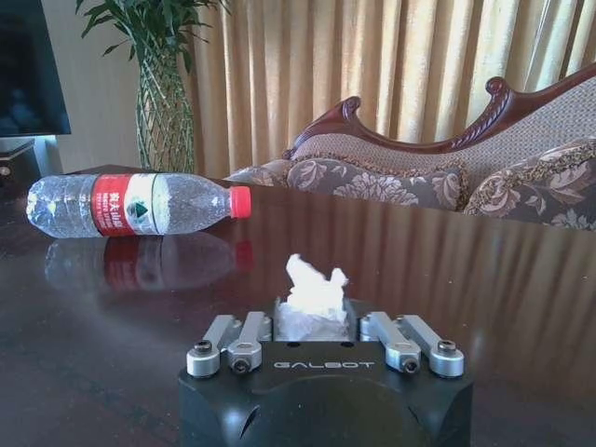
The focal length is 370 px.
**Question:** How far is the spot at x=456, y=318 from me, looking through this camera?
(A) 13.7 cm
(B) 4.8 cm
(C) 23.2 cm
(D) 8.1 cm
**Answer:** C

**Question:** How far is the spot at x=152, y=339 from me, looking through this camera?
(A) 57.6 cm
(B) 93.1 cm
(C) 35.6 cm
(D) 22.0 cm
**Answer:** D

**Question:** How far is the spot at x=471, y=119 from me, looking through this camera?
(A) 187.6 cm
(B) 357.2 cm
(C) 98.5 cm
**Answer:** A

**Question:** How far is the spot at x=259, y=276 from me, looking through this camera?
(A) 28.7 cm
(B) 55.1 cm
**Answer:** A

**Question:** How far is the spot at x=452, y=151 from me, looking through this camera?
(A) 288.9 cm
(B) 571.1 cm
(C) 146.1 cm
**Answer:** C

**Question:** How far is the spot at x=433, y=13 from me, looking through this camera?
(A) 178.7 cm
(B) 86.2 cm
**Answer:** A

